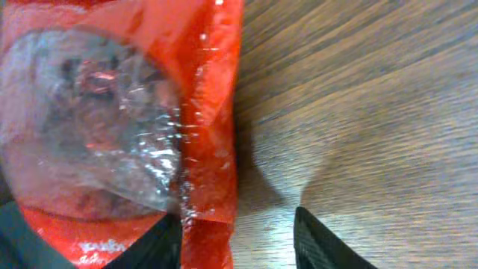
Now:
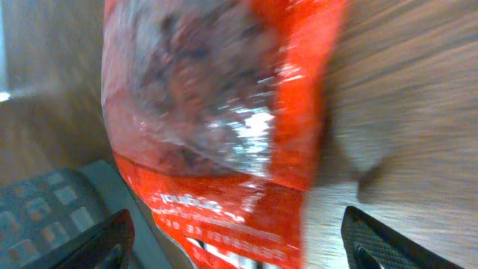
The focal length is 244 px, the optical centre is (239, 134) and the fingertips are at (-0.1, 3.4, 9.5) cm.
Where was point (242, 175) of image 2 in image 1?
[165, 213]
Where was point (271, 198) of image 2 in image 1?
[194, 234]
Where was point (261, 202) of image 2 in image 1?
[187, 238]
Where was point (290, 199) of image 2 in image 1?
[214, 233]
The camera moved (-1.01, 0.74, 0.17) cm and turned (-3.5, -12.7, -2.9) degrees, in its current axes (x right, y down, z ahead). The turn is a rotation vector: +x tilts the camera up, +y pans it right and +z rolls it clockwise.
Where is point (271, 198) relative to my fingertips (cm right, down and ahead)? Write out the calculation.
Same point in image 1: (194, 234)
Lens distortion: small
With the camera's turn undone = (194, 234) rotated by (3.5, 12.7, 2.9) degrees = (245, 214)
Shift in x = 245 - 271 = -26 px
Pixels from centre = 245 - 239 = 6 px
Depth = (focal length * move right - pixels from centre * move ahead) / shift = (244 * (-1.01) - 6 * 0.17) / (-26) = (-246.44 - 1.02) / (-26) = -247.46 / (-26) = 9.5 cm
Right of the camera = (x - centre x) * depth / focal length = (271 - 239) * 9.5 / 244 = 1.2 cm
Down from the camera = (y - centre y) * depth / focal length = (198 - 134) * 9.5 / 244 = 2.5 cm
Offset = (right, down, depth) - fingertips = (1.2, 2.5, 9.5) - (-0.1, 3.4, 9.5) = (1.3, -0.9, 0.0) cm
Between the fingers? yes
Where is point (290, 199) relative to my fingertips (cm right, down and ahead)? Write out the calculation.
Same point in image 1: (214, 233)
Lens distortion: small
With the camera's turn undone = (214, 233) rotated by (3.5, 12.7, 2.9) degrees = (264, 216)
Shift in x = 264 - 290 = -26 px
Pixels from centre = 264 - 239 = 25 px
Depth = (focal length * move right - pixels from centre * move ahead) / shift = (244 * (-1.01) - 25 * 0.17) / (-26) = (-246.44 - 4.25) / (-26) = -250.69 / (-26) = 9.6 cm
Right of the camera = (x - centre x) * depth / focal length = (290 - 239) * 9.6 / 244 = 2.0 cm
Down from the camera = (y - centre y) * depth / focal length = (199 - 134) * 9.6 / 244 = 2.6 cm
Offset = (right, down, depth) - fingertips = (2.0, 2.6, 9.6) - (-0.1, 3.4, 9.5) = (2.1, -0.8, 0.1) cm
Between the fingers? maybe
